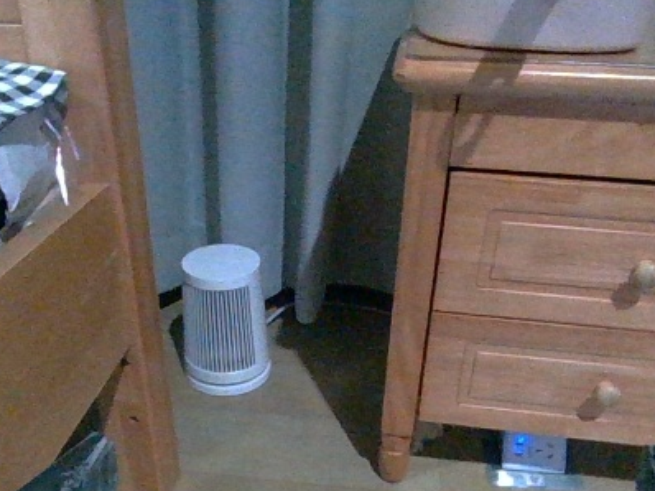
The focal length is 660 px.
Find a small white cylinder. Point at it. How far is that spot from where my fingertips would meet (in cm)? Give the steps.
Where the fingertips would meet: pixel (374, 464), depth ≈ 10.2 cm
Small white cylinder: pixel (227, 358), depth ≈ 92.5 cm
Forward = object depth − fingertip depth = 92.5 − 10.2 = 82.3 cm
Right of the fingertips ≈ -13.3 cm
Down from the fingertips ≈ 2.4 cm
Total distance = √(forward² + right² + down²) = √(82.3² + (-13.3)² + 2.4²) = 83.4 cm
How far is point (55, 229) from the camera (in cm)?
44.4
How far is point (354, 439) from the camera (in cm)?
85.9
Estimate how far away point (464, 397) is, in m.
0.696
